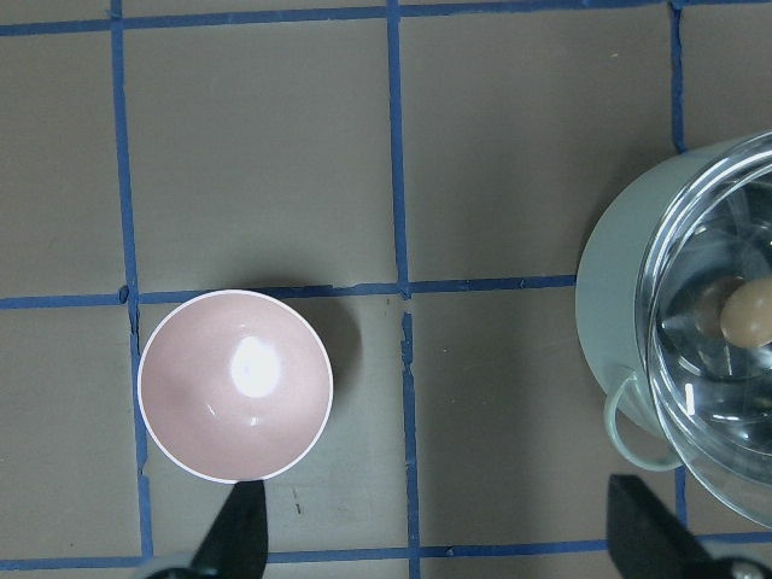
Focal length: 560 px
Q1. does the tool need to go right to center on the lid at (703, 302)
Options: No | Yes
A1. Yes

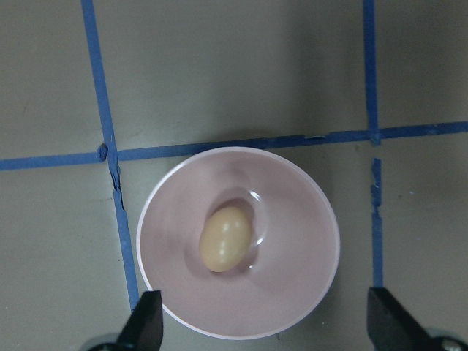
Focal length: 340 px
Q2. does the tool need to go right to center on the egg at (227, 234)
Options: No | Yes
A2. No

